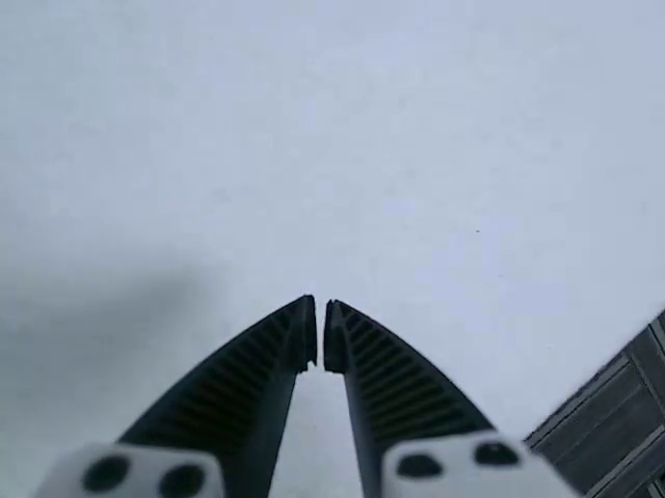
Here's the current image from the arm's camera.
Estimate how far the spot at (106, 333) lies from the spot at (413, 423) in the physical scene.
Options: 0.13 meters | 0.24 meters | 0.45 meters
0.13 meters

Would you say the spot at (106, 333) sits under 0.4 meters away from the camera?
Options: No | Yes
Yes

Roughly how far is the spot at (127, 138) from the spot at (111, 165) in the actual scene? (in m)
0.01 meters

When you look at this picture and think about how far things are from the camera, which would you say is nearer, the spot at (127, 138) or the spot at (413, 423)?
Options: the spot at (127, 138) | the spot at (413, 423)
the spot at (413, 423)

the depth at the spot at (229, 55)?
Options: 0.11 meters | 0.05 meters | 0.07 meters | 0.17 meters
0.17 meters

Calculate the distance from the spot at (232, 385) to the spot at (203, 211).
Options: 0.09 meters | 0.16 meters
0.09 meters

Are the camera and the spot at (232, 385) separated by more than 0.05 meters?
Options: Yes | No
Yes

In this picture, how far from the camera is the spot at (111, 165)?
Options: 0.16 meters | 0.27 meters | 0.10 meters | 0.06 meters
0.16 meters

